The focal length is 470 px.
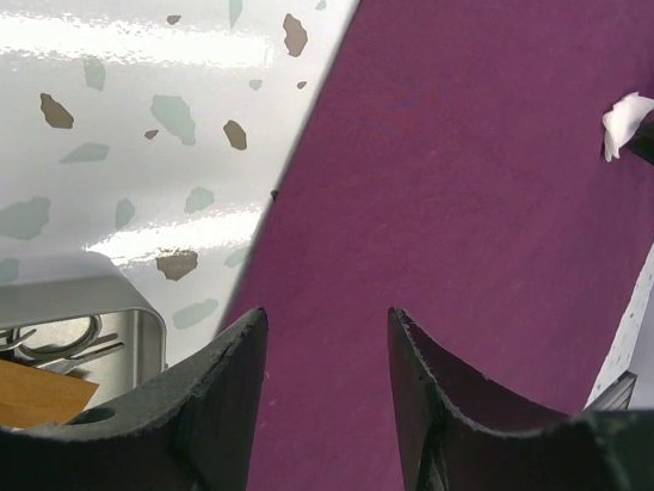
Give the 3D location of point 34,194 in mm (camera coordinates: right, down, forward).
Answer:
(-98, -17, 160)

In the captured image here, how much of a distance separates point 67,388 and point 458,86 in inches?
9.74

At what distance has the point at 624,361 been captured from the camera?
0.742 metres

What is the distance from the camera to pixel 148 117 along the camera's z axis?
17.4 centimetres

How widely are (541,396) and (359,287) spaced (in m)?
0.363

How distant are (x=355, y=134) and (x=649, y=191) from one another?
0.503m

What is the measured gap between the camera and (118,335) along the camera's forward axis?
191 millimetres

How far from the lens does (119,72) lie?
0.537 feet

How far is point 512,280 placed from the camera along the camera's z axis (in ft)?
1.267

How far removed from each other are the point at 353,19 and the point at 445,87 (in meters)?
0.078

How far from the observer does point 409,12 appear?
0.232 meters

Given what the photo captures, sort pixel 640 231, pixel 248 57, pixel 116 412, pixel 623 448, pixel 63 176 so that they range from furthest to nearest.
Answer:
pixel 640 231
pixel 248 57
pixel 63 176
pixel 116 412
pixel 623 448

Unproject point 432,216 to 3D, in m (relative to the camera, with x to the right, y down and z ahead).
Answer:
(0.067, -0.018, 0.293)

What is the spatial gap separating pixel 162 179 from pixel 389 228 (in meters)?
0.134

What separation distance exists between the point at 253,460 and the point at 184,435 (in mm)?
209

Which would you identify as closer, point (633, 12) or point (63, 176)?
point (63, 176)

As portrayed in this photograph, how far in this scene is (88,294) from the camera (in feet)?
0.554

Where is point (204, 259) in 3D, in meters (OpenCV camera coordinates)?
(-0.053, 0.006, 0.206)

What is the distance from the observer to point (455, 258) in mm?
323

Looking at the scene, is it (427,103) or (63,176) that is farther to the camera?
(427,103)

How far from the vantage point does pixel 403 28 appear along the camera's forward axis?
232 mm

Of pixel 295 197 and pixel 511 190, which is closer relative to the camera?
pixel 295 197

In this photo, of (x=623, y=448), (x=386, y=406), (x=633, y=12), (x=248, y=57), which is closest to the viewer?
(x=623, y=448)
